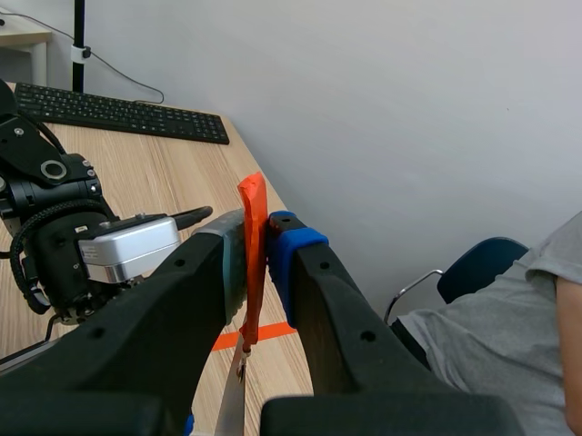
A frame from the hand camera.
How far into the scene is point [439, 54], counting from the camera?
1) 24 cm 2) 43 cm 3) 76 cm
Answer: 3
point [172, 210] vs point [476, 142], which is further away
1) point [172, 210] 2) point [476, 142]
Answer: 2
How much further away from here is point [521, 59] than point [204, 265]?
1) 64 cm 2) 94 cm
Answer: 1
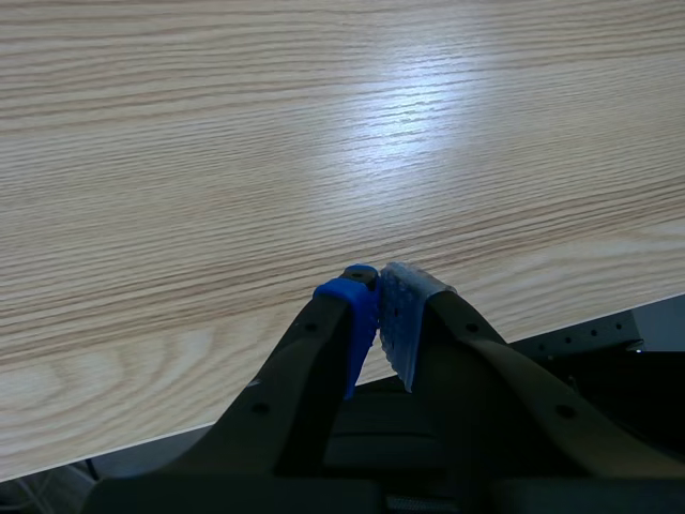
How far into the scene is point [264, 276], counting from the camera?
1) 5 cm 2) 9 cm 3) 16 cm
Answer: 3
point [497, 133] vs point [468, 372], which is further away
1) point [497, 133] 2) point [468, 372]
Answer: 1
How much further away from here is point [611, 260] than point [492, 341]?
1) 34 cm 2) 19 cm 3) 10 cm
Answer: 3
